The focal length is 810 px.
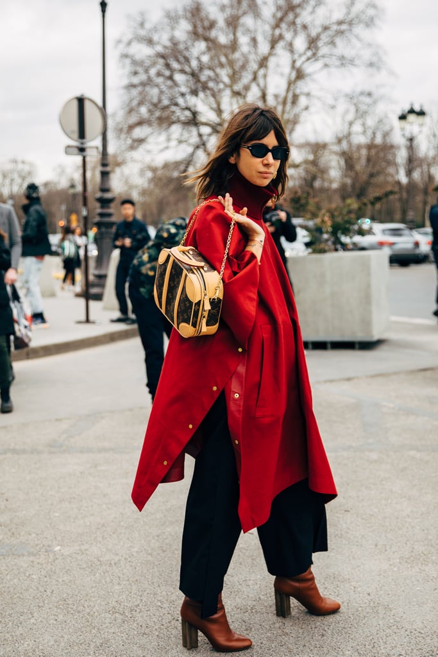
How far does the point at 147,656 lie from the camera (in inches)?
105

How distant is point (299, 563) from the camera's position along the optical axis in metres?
2.80

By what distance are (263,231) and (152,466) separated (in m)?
0.87

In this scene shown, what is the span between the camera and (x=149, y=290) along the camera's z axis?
5.55m

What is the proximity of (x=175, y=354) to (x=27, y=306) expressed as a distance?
843 centimetres

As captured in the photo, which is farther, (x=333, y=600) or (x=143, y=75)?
(x=143, y=75)

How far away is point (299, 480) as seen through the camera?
2754 millimetres

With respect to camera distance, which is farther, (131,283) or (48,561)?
(131,283)

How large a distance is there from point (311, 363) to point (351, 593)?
556 centimetres

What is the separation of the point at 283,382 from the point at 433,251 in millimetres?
9056

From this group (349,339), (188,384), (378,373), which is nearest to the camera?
(188,384)

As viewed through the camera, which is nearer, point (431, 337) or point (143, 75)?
point (431, 337)

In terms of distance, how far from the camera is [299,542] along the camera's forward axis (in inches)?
110

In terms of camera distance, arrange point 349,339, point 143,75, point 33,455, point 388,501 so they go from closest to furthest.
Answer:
1. point 388,501
2. point 33,455
3. point 349,339
4. point 143,75

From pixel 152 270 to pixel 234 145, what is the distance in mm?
2798

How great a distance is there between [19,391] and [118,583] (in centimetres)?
443

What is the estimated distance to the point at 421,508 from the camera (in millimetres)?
4098

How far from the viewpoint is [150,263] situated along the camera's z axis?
5465 mm

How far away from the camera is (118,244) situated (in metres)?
11.6

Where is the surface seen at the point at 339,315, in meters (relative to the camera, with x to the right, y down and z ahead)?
(1.44, -0.15, 9.62)

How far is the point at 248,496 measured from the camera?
2.59m

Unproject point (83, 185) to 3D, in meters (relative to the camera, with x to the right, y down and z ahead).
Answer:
(-2.01, -2.13, 12.00)

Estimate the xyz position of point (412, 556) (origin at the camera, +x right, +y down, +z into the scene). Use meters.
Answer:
(0.84, 0.99, 3.50)
